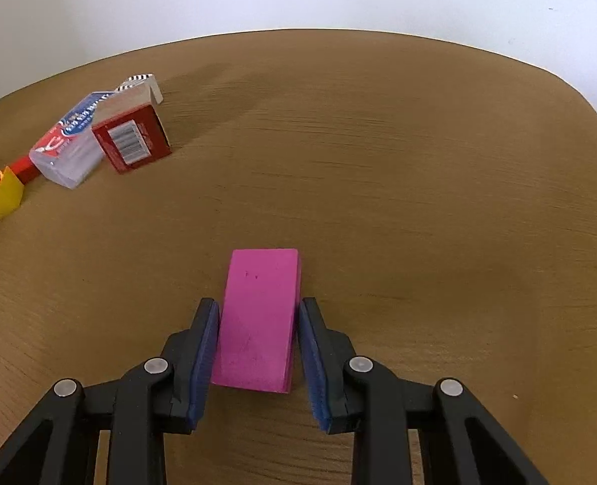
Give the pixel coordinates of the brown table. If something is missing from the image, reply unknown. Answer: (411, 188)
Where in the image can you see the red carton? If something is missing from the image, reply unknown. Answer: (133, 137)
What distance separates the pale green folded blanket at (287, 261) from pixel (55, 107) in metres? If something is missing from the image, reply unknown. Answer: unknown
